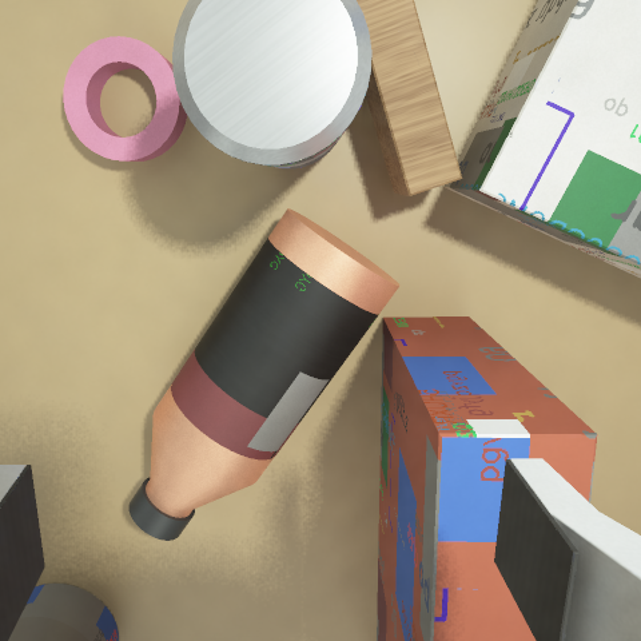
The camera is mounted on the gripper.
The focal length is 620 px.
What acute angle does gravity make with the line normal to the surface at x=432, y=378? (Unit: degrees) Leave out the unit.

90

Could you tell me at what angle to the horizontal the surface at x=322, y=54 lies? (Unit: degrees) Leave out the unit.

0

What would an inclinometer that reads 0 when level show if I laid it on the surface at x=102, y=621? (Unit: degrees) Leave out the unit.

90

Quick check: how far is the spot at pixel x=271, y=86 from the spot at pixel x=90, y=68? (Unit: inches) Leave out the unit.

5.8

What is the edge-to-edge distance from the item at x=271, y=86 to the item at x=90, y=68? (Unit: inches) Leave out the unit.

0.8

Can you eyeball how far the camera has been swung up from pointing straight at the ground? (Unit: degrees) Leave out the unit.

13

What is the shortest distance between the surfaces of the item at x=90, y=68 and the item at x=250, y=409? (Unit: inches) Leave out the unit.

2.5

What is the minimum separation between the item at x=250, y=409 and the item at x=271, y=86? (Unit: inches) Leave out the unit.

0.7

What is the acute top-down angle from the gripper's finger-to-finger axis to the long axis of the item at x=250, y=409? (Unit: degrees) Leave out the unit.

56

